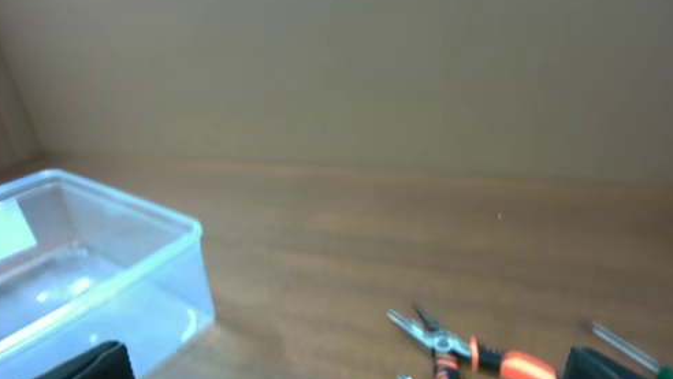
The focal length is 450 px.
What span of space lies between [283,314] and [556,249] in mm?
277

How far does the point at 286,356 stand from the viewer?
14.03 inches

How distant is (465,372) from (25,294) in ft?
1.53

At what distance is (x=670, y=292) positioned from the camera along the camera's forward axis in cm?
36.5

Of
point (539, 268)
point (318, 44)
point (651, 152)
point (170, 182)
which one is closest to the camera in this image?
point (539, 268)

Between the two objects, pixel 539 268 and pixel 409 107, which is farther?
pixel 409 107

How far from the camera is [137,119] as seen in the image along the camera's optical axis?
2.721 feet

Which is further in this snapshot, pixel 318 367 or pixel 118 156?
pixel 118 156

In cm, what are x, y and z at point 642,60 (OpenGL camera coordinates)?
(33.5, 14.1, -47.8)

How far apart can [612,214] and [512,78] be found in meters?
0.20

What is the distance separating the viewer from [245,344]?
14.78 inches

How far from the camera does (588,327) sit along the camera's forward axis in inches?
13.47

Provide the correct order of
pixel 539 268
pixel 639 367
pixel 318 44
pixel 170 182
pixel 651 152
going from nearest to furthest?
1. pixel 639 367
2. pixel 539 268
3. pixel 651 152
4. pixel 318 44
5. pixel 170 182

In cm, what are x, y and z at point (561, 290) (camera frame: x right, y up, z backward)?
(20.0, -9.0, -38.4)

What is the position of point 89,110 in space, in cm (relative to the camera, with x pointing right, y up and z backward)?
(-47.7, 15.3, -87.0)

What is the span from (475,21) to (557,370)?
39.6cm

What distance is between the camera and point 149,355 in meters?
0.35

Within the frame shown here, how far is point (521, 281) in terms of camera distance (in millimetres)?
402

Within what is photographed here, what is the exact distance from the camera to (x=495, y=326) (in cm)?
35.7

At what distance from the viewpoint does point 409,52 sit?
0.57 metres

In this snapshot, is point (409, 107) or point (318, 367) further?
point (409, 107)

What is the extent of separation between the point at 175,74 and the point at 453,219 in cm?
51.6

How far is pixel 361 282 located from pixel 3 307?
38.2cm
